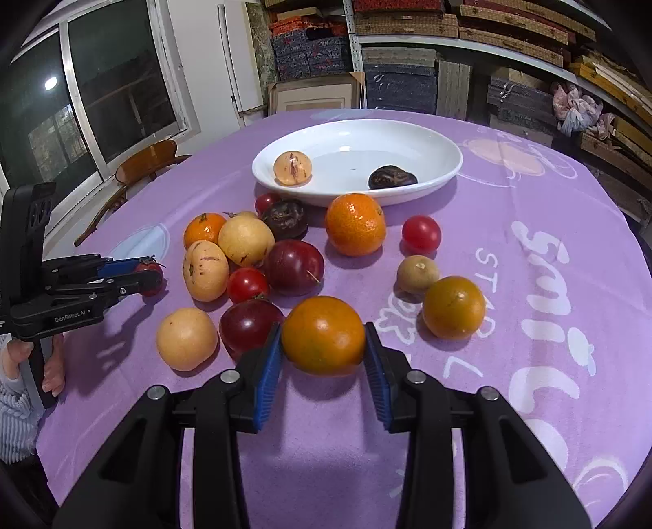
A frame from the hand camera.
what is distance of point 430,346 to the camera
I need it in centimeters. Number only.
13.8

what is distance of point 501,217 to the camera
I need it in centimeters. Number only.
21.0

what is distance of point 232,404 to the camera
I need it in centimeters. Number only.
6.5

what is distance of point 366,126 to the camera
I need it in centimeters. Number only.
35.8

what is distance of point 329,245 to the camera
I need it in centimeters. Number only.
21.3

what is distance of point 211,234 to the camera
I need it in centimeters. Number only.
19.4

